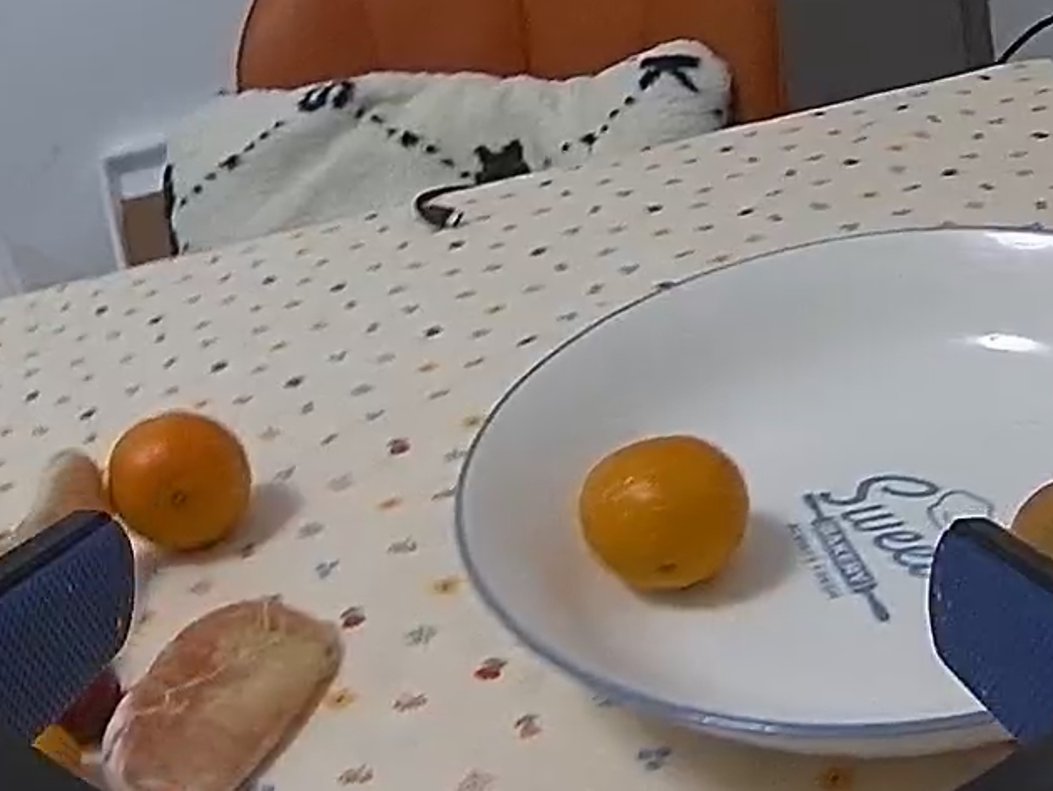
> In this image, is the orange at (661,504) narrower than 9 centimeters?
yes
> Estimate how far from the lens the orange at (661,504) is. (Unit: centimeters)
approx. 27.6 centimeters
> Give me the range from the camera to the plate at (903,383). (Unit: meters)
approx. 0.342 meters
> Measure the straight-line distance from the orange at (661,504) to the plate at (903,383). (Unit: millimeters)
approx. 103 millimeters
